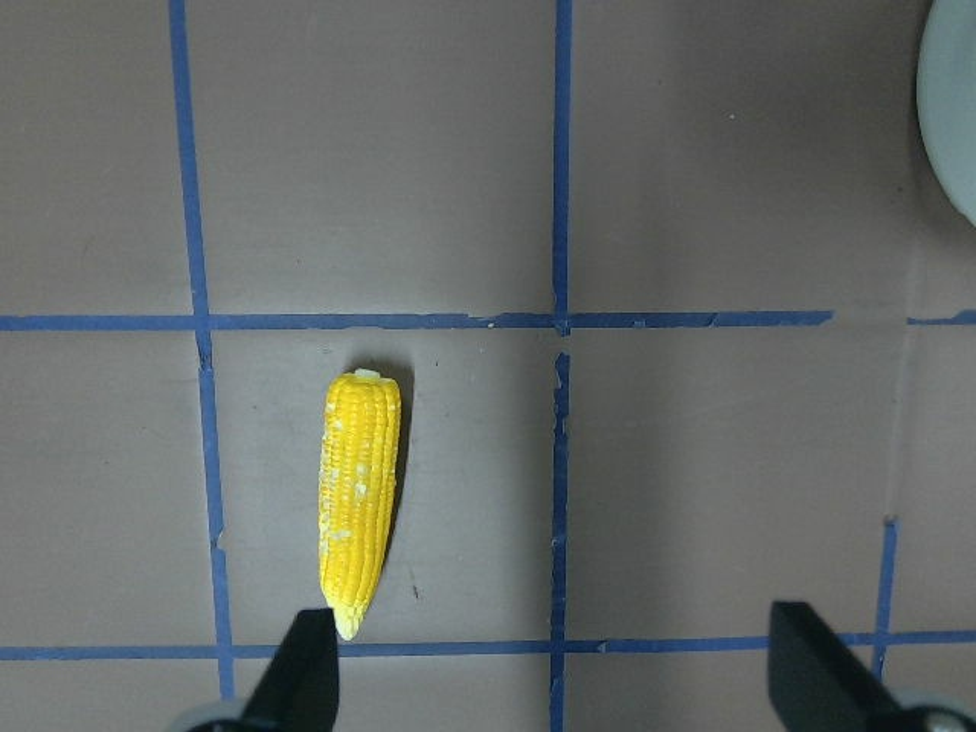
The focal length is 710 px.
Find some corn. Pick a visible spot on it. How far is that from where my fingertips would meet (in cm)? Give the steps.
Where the fingertips would meet: at (547, 622), depth ≈ 16.0 cm
Corn: at (357, 471), depth ≈ 43.7 cm
Forward = object depth - fingertip depth = 43.7 - 16.0 = 27.7 cm
Right of the fingertips ≈ -9.6 cm
Down from the fingertips ≈ 0.6 cm
Distance = √(forward² + right² + down²) = √(27.7² + (-9.6)² + 0.6²) = 29.3 cm
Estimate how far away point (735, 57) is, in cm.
44.7
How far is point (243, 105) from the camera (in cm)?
44.4
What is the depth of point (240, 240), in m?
0.459
